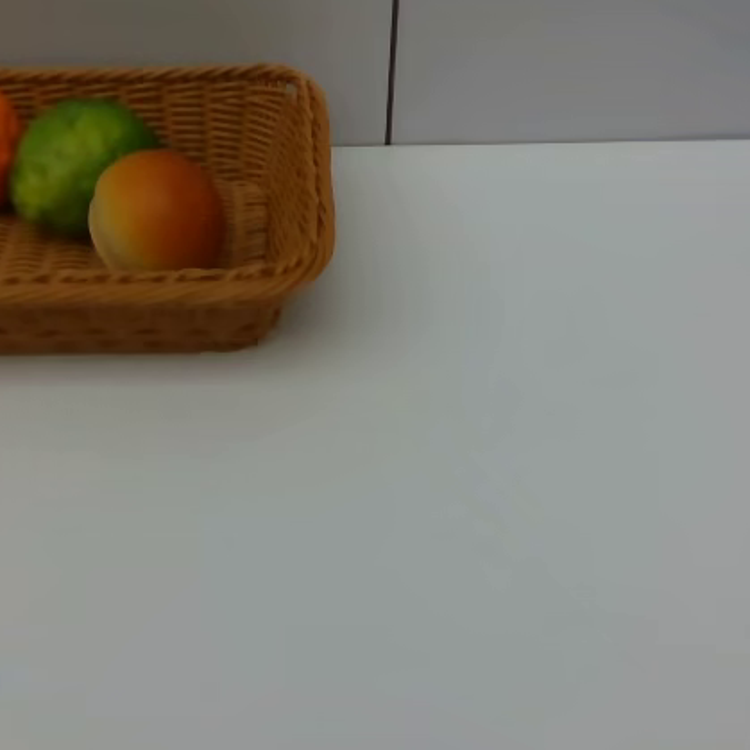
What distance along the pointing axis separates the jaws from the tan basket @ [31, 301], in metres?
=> 0.376 metres more.
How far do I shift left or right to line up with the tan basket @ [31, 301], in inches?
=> From here, 5.1 inches to the left.
